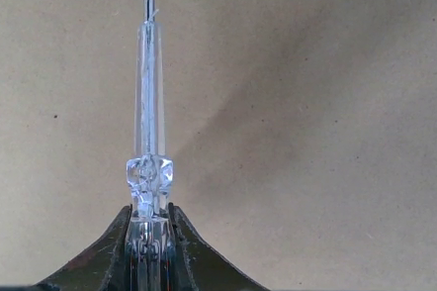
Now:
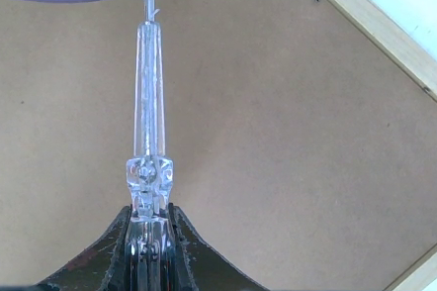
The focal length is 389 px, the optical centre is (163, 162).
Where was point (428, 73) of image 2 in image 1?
out of view
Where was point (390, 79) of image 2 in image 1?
out of view
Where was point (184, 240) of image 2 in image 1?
on the gripper
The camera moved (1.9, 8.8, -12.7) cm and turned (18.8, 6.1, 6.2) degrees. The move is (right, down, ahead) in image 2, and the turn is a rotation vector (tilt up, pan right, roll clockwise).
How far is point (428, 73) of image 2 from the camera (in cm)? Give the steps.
Match in image 1: out of view, so can't triangulate
Estimated depth ≈ 26.0 cm
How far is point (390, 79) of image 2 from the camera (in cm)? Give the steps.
Match in image 1: out of view, so can't triangulate
Estimated depth ≈ 26.4 cm
